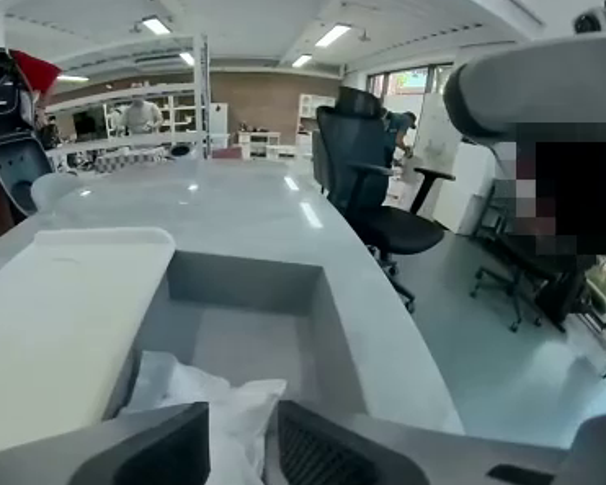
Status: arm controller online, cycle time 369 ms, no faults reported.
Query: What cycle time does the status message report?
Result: 369 ms
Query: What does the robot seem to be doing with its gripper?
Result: Handling a crumpled white item
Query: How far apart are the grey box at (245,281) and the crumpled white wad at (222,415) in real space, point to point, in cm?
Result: 11.3 cm
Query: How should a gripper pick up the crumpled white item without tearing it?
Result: Pinch a raised fold gently and lift it slowly.
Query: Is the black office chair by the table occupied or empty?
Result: Empty
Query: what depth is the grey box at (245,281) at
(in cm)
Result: 20.3 cm
